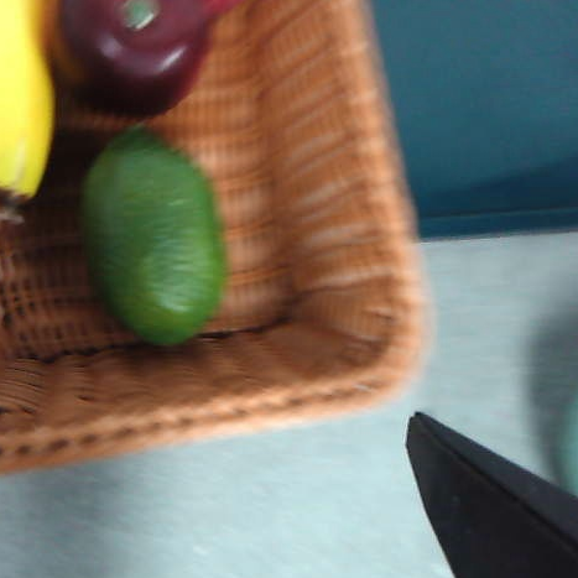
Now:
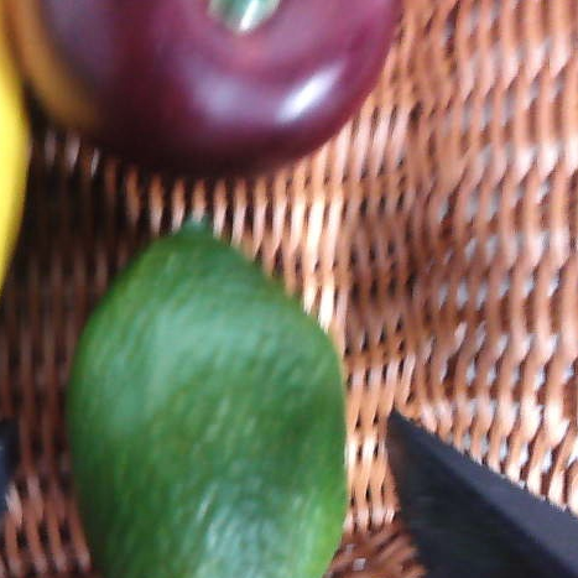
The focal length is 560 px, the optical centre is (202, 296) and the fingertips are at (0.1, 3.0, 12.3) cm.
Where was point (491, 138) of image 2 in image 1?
[295, 93]
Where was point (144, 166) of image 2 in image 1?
[105, 108]
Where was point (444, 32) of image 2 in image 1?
[268, 45]
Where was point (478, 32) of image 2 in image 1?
[281, 42]
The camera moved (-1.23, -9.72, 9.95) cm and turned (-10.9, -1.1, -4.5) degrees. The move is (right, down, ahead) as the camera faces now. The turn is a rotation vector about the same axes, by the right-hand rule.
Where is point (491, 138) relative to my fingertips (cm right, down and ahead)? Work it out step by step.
In image 1: (295, 93)
Lens distortion: small
Without the rotation = (295, 93) rotated by (10.9, 1.1, 4.5) degrees = (337, -30)
Disparity in y = -30 - 138 = -168 px
Pixels from centre = -30 - 296 = -326 px
Depth = (focal length × move down - pixels from centre × move ahead) / disparity = (560 × (-9.72) - (-326) × 9.95) / (-168) = (-5443.2 - (-3243.7)) / (-168) = -2199.5 / (-168) = 13.1 cm
Right of the camera = (x - centre x) × depth / focal length = (491 - 202) × 13.1 / 560 = 6.8 cm
Down from the camera = (y - centre y) × depth / focal length = (138 - 296) × 13.1 / 560 = -3.7 cm
From the fingertips = (right, down, depth) - fingertips = (6.8, -3.7, 13.1) - (0.1, 3.0, 12.3) = (6.7, -6.7, 0.8) cm
If I closed now, would that point be between the fingertips? no
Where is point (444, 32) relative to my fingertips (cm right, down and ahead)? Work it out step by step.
In image 1: (268, 45)
Lens distortion: small
Without the rotation = (268, 45) rotated by (10.9, 1.1, 4.5) degrees = (313, -90)
Disparity in x = 313 - 444 = -131 px
Pixels from centre = 313 - 202 = 111 px
Depth = (focal length × move right - pixels from centre × move ahead) / disparity = (560 × (-1.23) - 111 × 9.95) / (-131) = (-688.8 - 1104.45) / (-131) = -1793.25 / (-131) = 13.7 cm
Right of the camera = (x - centre x) × depth / focal length = (444 - 202) × 13.7 / 560 = 5.9 cm
Down from the camera = (y - centre y) × depth / focal length = (32 - 296) × 13.7 / 560 = -6.5 cm
From the fingertips = (right, down, depth) - fingertips = (5.9, -6.5, 13.7) - (0.1, 3.0, 12.3) = (5.8, -9.5, 1.4) cm
If I closed now, would that point be between the fingertips? no
